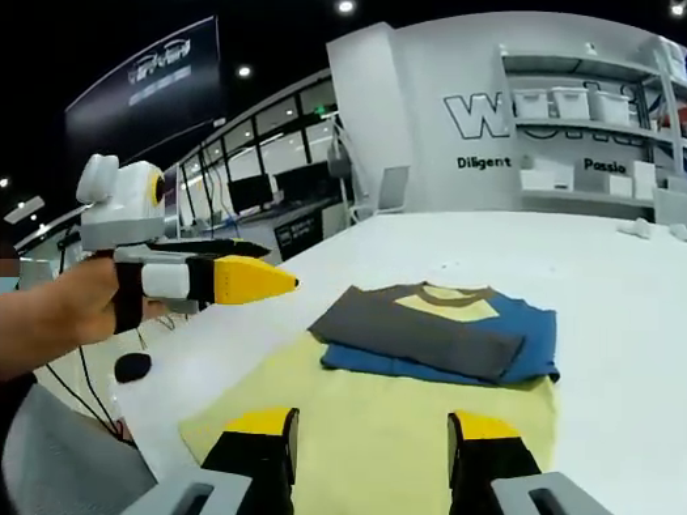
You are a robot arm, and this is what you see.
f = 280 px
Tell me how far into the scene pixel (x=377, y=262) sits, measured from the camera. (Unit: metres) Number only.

0.656

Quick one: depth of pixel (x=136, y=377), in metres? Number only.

0.361

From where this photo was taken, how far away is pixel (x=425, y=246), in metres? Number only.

0.699

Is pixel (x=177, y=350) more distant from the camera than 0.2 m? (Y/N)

Y

